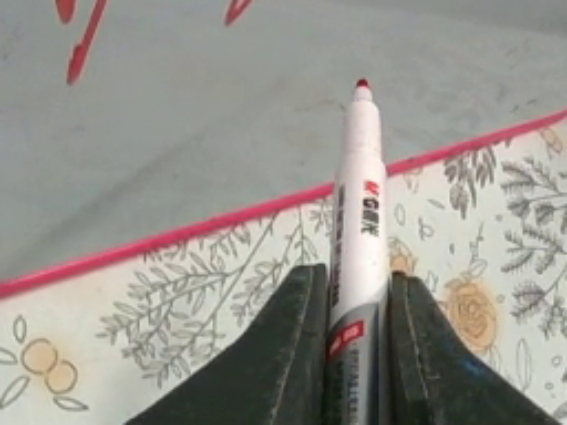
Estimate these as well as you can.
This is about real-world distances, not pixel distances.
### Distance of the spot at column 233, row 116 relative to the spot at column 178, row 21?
4.9 centimetres

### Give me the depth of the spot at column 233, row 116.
23.0 centimetres

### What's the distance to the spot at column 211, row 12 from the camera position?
18.8 centimetres

